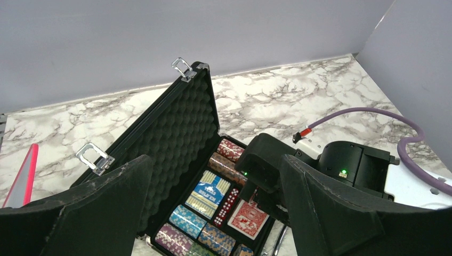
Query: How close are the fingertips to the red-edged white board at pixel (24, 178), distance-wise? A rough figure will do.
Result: From the end effector fingertips to the red-edged white board at pixel (24, 178) it is 0.31m.
